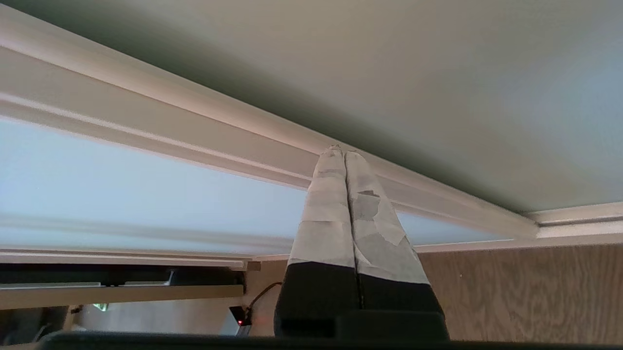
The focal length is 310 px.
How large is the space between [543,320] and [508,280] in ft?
0.27

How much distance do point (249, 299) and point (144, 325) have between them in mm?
788

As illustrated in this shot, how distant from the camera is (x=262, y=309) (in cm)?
113.2

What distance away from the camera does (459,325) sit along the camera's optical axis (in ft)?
2.16

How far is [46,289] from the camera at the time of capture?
32.35 inches

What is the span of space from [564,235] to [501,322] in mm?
223

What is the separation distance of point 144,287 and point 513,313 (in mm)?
1008

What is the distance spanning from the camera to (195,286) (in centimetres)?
109.8

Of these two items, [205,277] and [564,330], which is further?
[205,277]

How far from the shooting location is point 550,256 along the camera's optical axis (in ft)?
1.88

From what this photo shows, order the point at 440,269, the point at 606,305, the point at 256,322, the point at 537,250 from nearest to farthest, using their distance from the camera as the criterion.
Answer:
the point at 606,305
the point at 537,250
the point at 440,269
the point at 256,322

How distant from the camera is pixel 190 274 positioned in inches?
45.97

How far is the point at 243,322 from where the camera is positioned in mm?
1160

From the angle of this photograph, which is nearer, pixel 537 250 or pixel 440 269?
pixel 537 250

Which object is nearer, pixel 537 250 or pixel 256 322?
pixel 537 250

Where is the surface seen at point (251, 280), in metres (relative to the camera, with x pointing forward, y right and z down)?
(1.217, -0.243, 0.404)

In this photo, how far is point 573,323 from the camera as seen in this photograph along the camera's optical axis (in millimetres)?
532

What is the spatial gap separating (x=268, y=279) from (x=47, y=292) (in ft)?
2.08

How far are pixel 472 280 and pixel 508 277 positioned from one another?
0.07 meters

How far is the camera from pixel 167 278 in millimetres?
1104

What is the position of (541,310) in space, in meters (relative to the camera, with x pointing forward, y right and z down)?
(0.567, 0.416, 0.244)

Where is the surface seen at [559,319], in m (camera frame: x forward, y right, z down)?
(0.545, 0.433, 0.251)

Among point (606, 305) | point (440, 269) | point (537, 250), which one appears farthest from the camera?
point (440, 269)
